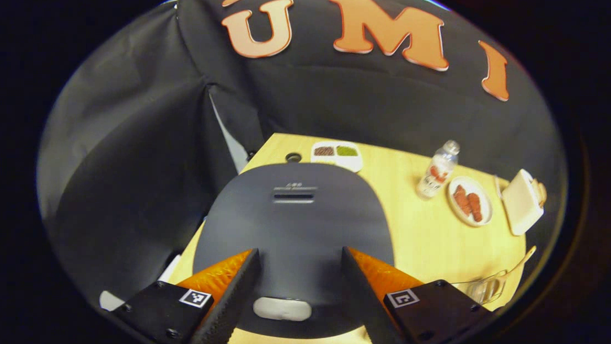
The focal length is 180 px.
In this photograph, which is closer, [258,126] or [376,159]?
[376,159]

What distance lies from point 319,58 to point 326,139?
344 mm

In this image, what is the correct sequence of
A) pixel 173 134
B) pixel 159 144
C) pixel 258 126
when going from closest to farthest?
pixel 159 144
pixel 173 134
pixel 258 126

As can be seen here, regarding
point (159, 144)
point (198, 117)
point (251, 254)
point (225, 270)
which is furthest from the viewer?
point (198, 117)

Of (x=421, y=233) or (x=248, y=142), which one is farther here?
(x=248, y=142)

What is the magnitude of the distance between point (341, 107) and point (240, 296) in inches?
24.02

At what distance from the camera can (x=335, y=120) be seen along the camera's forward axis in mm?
611

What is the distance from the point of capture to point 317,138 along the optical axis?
672 millimetres

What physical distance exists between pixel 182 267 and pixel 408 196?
61.5cm

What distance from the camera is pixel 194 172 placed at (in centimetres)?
76.1

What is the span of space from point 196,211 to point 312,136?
0.746 m

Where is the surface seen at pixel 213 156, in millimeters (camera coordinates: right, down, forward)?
(-503, -103, 868)

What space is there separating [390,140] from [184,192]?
942 mm

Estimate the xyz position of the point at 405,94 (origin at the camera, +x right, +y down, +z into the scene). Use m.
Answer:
(0.304, -0.272, 0.429)

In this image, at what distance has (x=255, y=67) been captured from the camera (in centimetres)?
53.3

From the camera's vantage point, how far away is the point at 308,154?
0.592 metres

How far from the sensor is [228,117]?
82.4 centimetres

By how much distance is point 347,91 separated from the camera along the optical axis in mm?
502

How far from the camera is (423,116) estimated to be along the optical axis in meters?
0.455

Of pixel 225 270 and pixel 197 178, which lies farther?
pixel 197 178

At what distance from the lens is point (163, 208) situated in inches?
23.12

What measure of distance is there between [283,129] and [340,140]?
0.812 ft

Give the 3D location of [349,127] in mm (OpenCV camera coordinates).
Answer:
(160, -184, 612)
